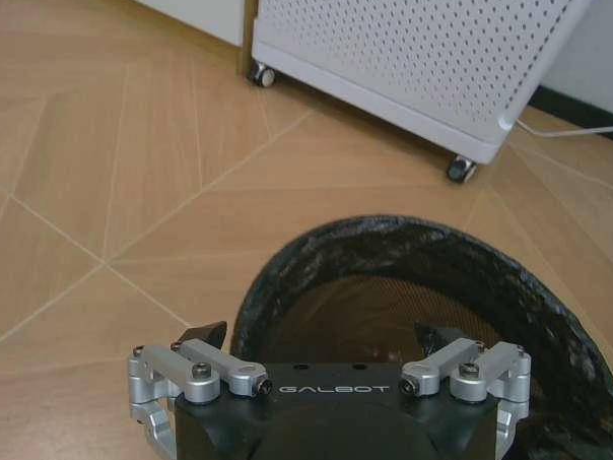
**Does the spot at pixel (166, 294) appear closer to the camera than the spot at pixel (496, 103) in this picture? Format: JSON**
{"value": true}

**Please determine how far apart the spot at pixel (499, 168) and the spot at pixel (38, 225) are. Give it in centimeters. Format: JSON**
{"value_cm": 87.2}

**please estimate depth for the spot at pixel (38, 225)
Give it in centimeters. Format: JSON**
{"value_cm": 56.8}

